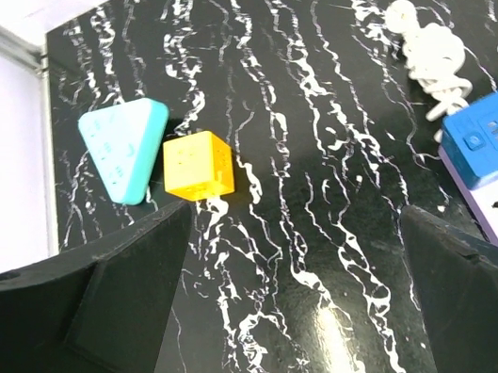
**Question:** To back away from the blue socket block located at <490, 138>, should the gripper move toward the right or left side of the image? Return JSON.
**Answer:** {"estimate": "left"}

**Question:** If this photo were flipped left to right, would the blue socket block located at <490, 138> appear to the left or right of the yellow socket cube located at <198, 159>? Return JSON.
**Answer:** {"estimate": "left"}

